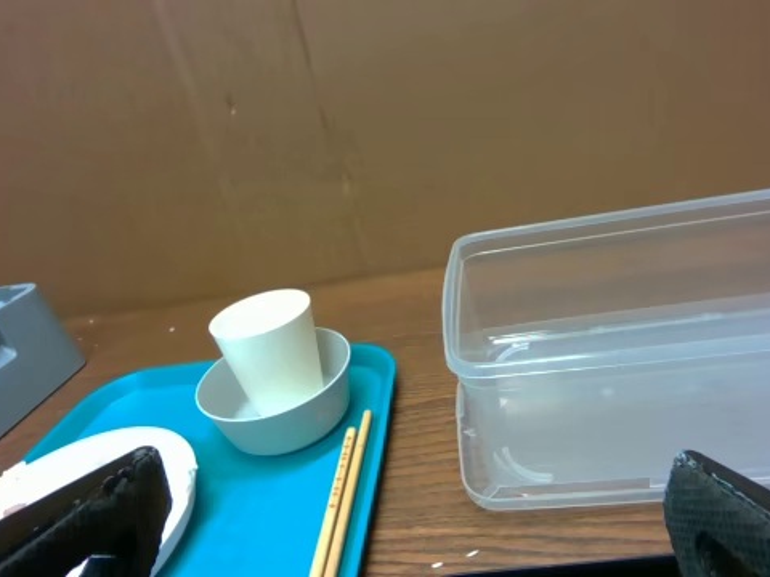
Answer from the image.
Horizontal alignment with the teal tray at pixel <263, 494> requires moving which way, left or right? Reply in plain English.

The answer is left.

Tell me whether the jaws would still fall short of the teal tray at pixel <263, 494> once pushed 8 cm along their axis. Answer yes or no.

Yes

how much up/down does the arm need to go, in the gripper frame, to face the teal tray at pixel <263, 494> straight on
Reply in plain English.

A correction of 20 cm down.

